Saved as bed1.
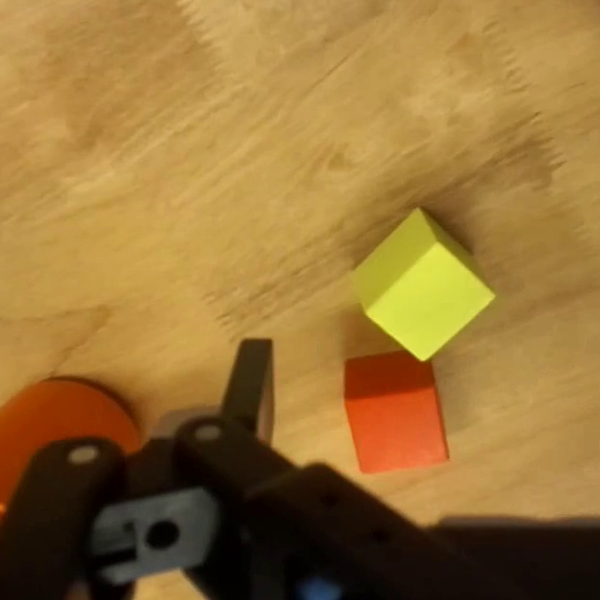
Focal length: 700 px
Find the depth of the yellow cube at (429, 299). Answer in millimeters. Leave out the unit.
222

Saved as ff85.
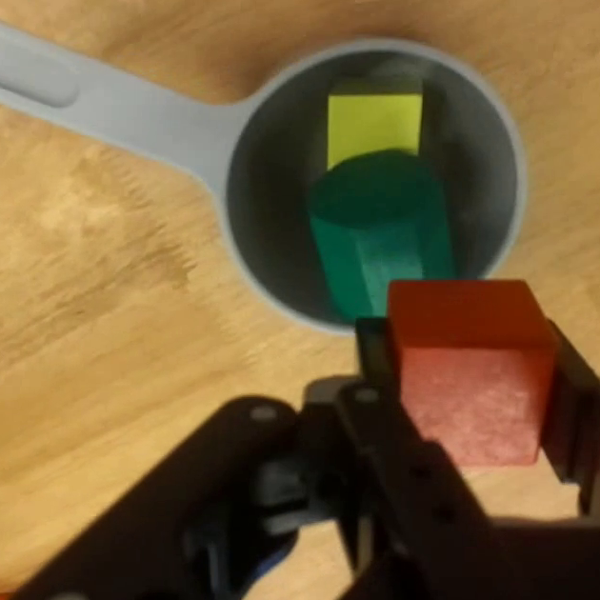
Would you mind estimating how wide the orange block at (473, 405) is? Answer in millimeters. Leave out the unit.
33

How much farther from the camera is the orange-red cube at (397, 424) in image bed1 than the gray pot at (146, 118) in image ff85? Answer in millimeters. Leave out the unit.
66

